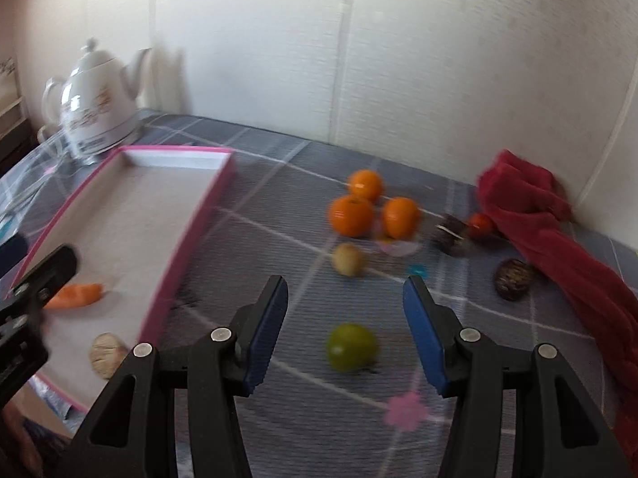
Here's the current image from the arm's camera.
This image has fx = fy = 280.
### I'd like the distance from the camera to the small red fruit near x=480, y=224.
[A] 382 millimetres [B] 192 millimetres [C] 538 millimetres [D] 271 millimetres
[D] 271 millimetres

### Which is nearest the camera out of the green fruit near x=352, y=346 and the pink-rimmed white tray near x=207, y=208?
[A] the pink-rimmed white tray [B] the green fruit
[B] the green fruit

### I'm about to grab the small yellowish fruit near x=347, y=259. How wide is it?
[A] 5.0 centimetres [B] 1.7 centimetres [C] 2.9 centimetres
[C] 2.9 centimetres

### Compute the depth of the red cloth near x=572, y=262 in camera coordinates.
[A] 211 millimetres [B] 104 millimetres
[A] 211 millimetres

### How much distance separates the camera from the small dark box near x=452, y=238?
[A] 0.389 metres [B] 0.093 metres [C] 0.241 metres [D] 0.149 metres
[C] 0.241 metres

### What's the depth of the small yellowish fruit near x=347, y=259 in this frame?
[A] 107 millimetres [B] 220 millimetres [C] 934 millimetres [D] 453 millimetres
[B] 220 millimetres

